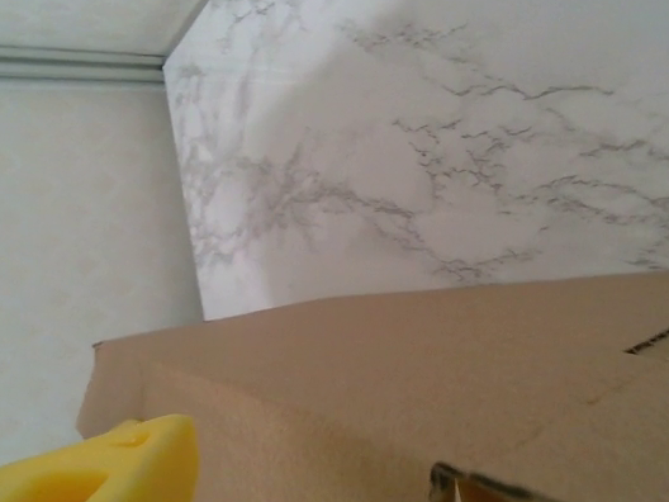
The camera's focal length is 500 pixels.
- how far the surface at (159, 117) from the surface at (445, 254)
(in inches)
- 21.1 inches or so.
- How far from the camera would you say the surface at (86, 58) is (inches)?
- Looks like 23.9 inches.
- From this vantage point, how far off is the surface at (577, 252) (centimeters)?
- That's 20.9 centimeters.
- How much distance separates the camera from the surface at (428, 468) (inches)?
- The camera is 2.6 inches from the surface at (428, 468).
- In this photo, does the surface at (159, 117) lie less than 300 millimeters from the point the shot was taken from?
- No
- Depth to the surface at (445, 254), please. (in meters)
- Looks like 0.271 meters.
